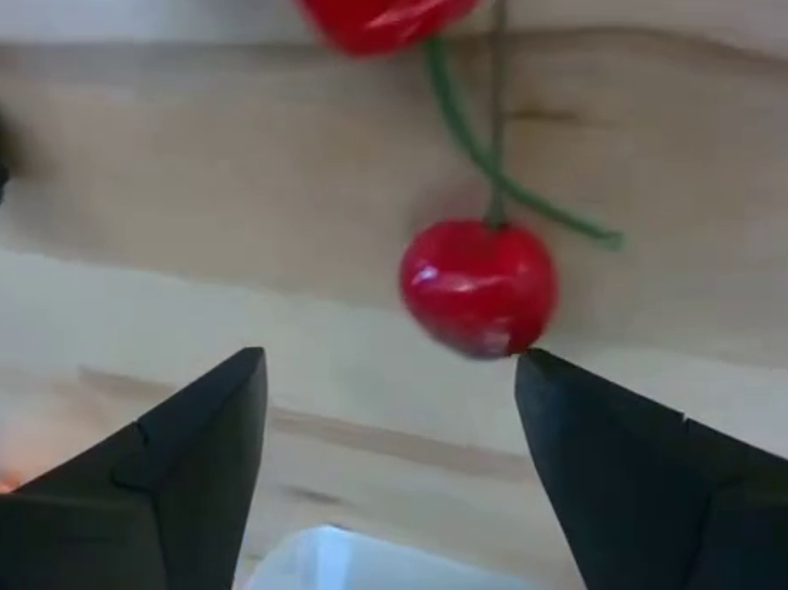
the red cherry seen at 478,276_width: 1 inch.
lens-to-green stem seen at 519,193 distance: 4 inches.
